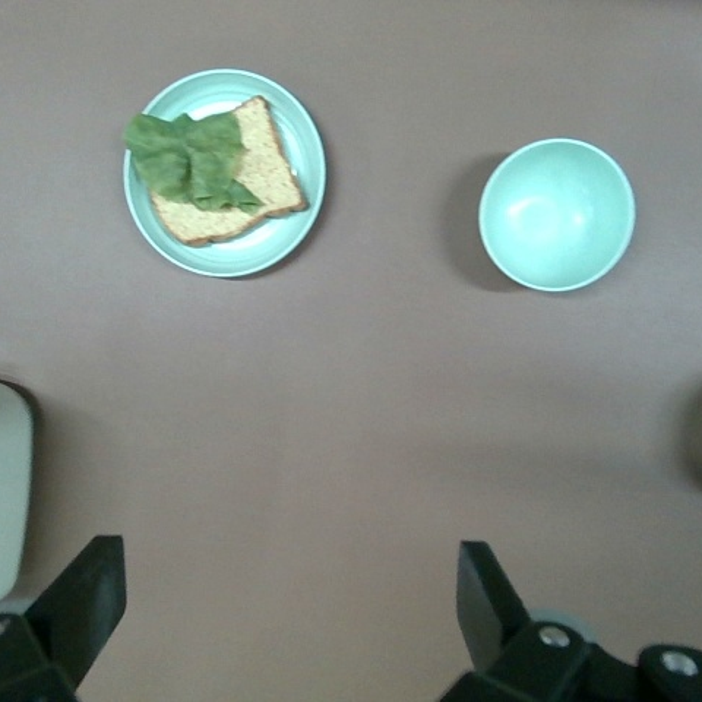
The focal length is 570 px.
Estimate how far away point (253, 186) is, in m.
0.549
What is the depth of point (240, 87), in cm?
55.3
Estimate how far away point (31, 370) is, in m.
0.610
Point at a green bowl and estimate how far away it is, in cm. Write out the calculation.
Location: (559, 201)
Endpoints: (478, 214), (633, 214)
Size in the image = 633 - 478 = 155 px
Real size ~ 13.5 cm
Distance = focal length * real size / size in the image = 570 * 13.5 / 155 = 49.6 cm
